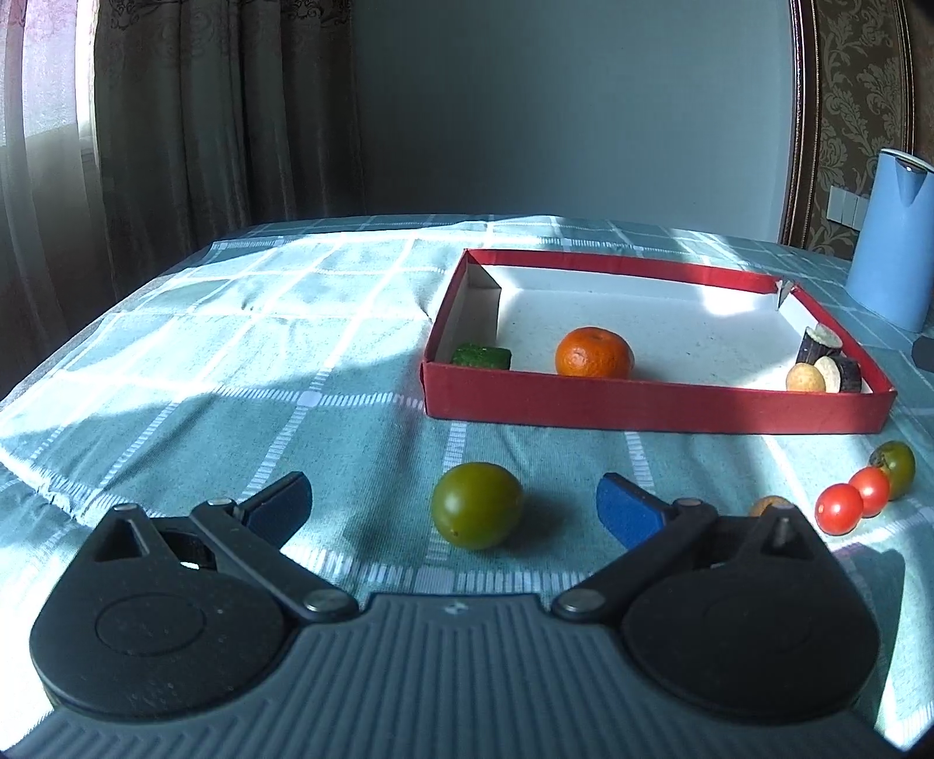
If this photo were cropped to just its right half, would most of the red tray at [711, 338] survive the crop?
Yes.
If you ran np.flipud on the photo, which side would the red tray at [711, 338] appear on, right or left?
Right.
